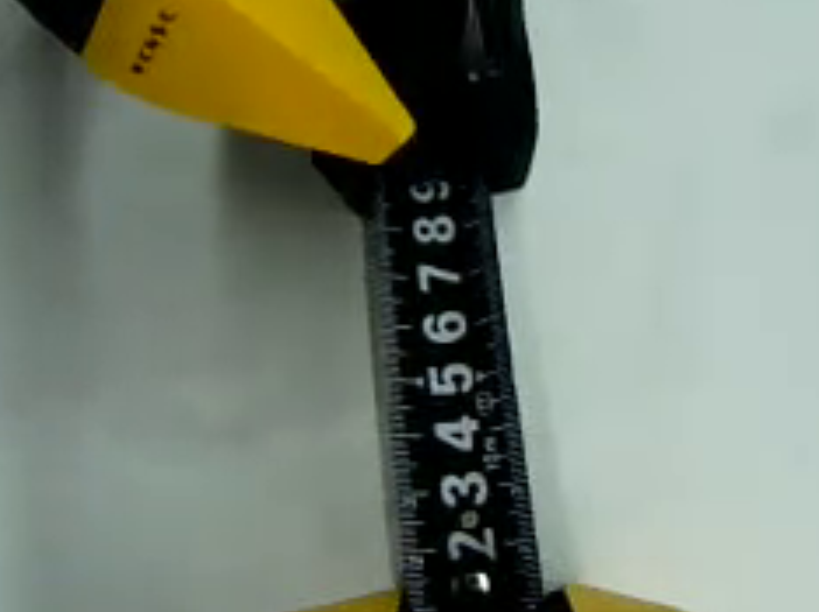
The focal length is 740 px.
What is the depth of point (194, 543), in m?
0.13
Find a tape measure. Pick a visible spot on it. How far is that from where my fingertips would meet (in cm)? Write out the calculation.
Where the fingertips would meet: at (512, 582), depth ≈ 12.5 cm
Tape measure: at (460, 501), depth ≈ 11.7 cm
Ahead = object depth − fingertip depth = 11.7 − 12.5 = -0.8 cm
Right of the fingertips ≈ -0.9 cm
Down from the fingertips ≈ -1.9 cm
Total distance = √(ahead² + right² + down²) = √((-0.8)² + (-0.9)² + (-1.9)²) = 2.2 cm
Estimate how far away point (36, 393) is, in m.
0.14
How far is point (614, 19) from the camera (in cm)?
17.1
